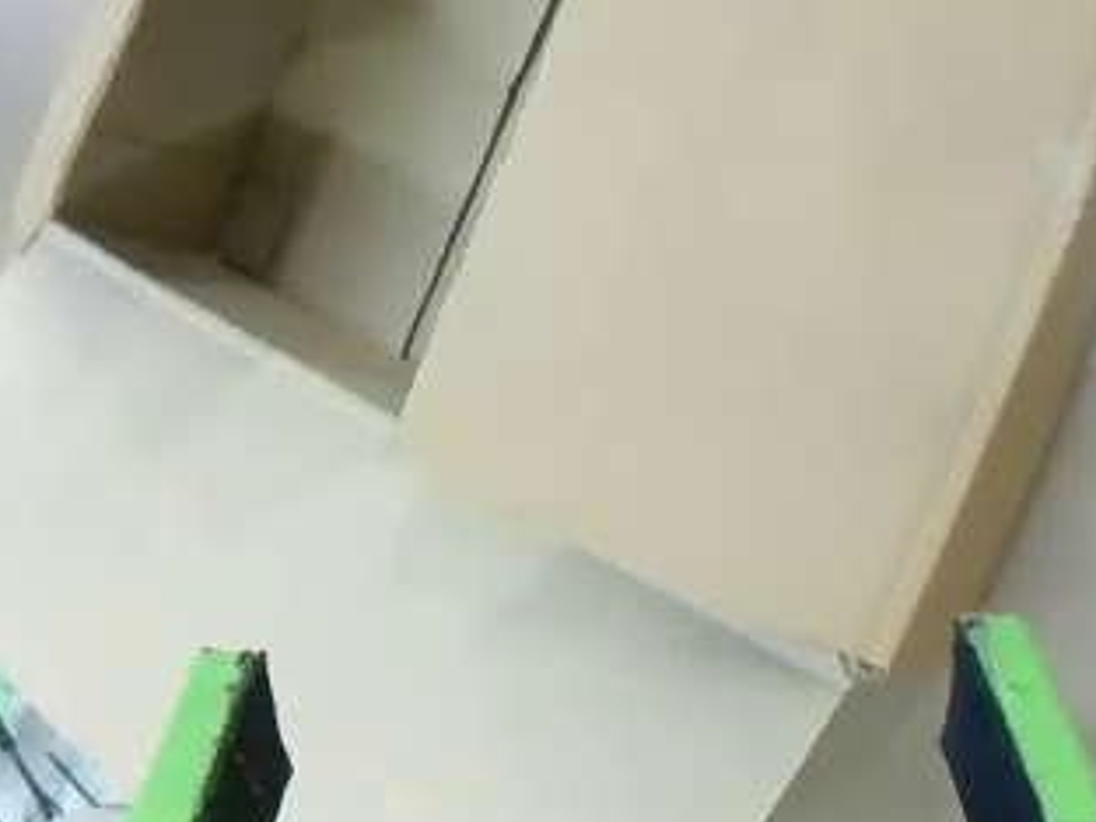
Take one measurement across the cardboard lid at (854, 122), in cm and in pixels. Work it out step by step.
Actual size ~ 12.3 cm
Opposite edges: (564, 11), (1084, 210)
Size in pixels = sqrt((1084 - 564)**2 + (210 - 11)**2) = 557 px
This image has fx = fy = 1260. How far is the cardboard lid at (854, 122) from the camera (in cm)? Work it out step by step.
Distance from the camera = focal length * actual size / size in pixels = 1260 * 12.3 / 557 = 27.8 cm
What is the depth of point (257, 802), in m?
0.128
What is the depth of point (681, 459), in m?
0.271
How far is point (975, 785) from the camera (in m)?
0.121
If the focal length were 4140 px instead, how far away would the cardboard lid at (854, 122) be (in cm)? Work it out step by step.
Distance from the camera = focal length * actual size / size in pixels = 4140 * 12.3 / 557 = 91.4 cm
